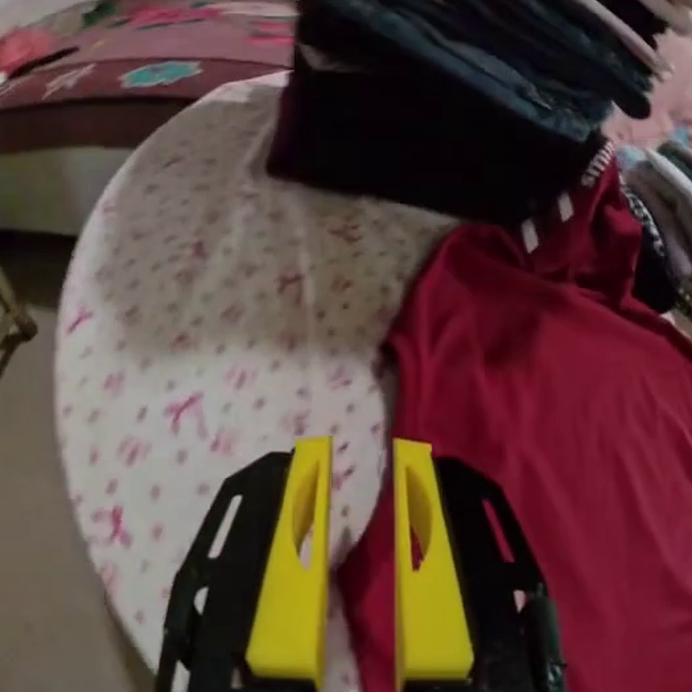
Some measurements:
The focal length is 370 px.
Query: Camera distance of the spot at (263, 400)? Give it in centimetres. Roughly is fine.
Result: 21
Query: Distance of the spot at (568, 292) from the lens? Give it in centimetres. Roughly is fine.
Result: 33
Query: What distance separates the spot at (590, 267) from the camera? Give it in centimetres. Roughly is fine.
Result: 35
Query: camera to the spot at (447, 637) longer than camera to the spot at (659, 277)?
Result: Nope.
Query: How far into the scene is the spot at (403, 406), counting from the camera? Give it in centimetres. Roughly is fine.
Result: 22
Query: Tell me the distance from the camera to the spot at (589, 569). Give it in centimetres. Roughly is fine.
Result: 19
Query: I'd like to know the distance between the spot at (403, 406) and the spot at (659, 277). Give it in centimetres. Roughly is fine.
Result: 38
